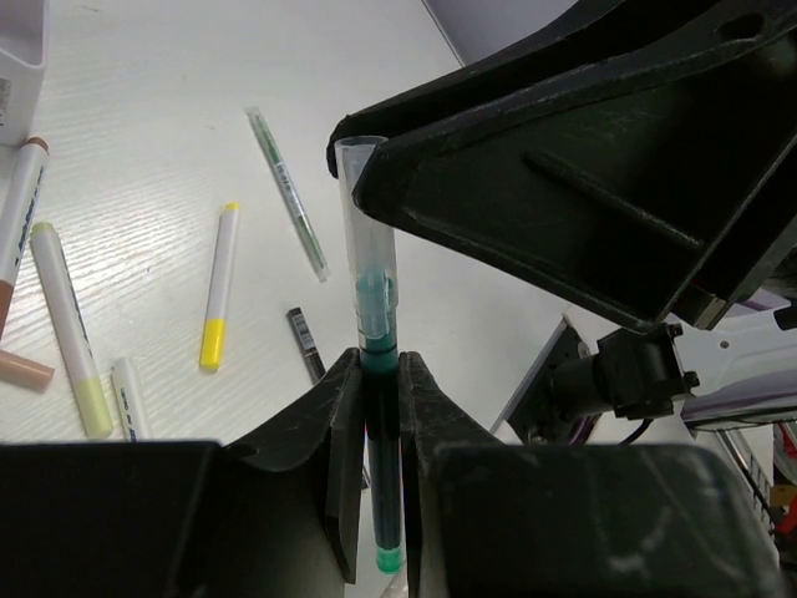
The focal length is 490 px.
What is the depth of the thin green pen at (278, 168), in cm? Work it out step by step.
Real size ≈ 15.6 cm
Endpoints: (252, 108), (325, 278)
Size in the image = √((325 − 252)² + (278 − 108)²) = 185 px
Depth = focal length × real size ÷ size in the image = 490 × 15.6 ÷ 185 = 41.3 cm
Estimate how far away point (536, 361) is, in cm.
55.3
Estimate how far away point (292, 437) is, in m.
0.081
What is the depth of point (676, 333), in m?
0.435
